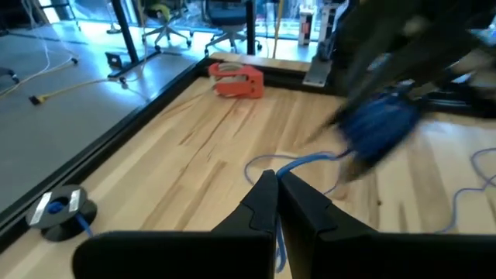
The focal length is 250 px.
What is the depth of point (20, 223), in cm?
32.1
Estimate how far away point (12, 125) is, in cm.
195.0
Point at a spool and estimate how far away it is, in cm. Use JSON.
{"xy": [59, 225], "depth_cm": 30.8}
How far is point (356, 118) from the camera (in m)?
0.141
